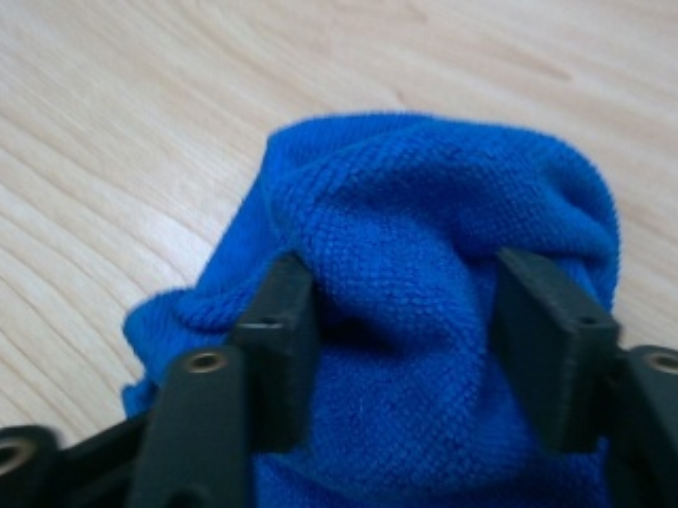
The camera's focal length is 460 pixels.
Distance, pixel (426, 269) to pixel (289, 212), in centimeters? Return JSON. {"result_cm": 3.1}
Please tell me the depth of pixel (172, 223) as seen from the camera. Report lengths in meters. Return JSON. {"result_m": 0.165}
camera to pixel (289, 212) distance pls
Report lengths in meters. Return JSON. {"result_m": 0.097}
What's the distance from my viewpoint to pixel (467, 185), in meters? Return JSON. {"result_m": 0.094}
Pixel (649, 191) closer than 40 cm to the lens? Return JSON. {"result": true}
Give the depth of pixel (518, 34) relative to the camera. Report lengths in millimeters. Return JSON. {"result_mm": 206}
